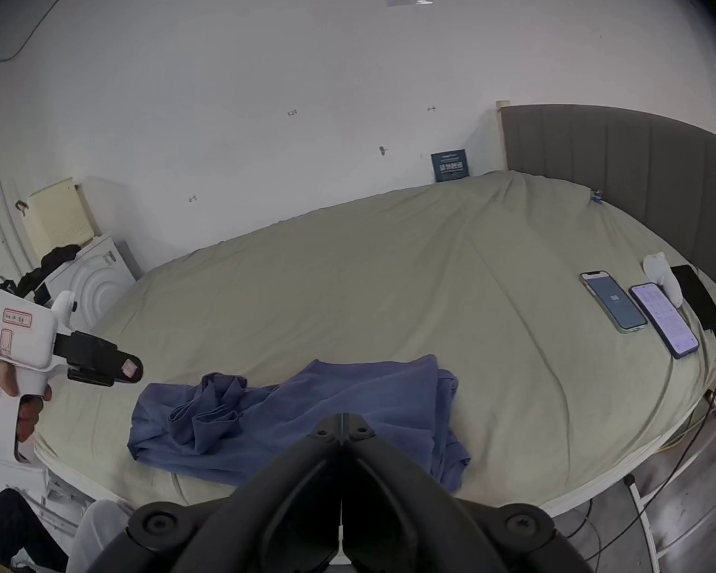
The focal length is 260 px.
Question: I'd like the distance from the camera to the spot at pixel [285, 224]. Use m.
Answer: 1.078 m

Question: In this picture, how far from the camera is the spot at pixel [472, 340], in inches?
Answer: 13.0 in

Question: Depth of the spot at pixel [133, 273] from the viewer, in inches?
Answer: 53.7 in

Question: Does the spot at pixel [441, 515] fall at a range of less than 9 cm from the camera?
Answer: yes

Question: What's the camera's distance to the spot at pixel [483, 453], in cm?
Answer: 20.4 cm

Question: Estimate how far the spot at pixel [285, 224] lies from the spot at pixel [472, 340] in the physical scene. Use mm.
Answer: 942 mm

